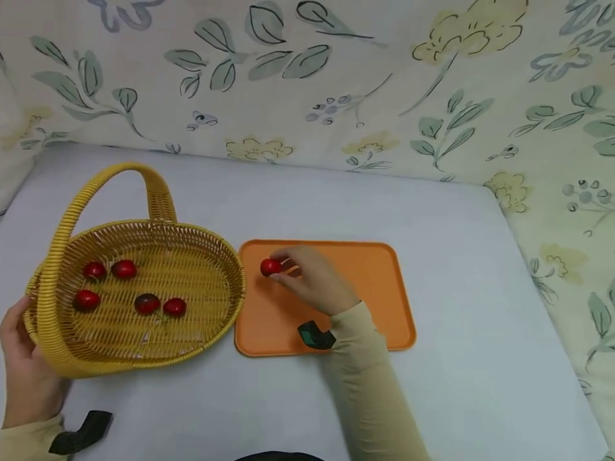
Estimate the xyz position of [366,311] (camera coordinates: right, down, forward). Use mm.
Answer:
(78, 118, 395)

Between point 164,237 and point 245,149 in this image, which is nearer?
point 164,237

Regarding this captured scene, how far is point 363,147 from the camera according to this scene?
0.611 metres

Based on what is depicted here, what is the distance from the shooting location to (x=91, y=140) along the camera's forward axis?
0.575 metres

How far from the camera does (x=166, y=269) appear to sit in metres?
0.491

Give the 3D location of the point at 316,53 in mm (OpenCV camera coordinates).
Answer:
(12, -272, 415)

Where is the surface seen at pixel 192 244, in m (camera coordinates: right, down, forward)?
(-0.194, 0.027, 0.503)

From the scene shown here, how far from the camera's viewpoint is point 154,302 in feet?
1.462

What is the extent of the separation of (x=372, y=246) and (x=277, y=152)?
28.7 centimetres

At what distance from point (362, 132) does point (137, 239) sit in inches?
17.71

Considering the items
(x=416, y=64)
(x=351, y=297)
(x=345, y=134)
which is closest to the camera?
(x=351, y=297)

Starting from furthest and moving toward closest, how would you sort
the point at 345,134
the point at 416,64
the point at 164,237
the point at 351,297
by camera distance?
1. the point at 345,134
2. the point at 164,237
3. the point at 416,64
4. the point at 351,297

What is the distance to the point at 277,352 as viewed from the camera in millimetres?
462

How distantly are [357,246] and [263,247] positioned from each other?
182mm

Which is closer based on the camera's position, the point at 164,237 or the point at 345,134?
the point at 164,237

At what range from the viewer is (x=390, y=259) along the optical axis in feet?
1.882

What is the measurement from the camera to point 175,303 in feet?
1.460

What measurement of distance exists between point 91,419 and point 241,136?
1.679 feet

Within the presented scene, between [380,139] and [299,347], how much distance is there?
451 millimetres

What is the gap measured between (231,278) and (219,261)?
0.040 metres

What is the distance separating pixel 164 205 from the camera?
424mm

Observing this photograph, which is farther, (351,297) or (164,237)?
(164,237)

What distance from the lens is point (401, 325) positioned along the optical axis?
0.523 metres
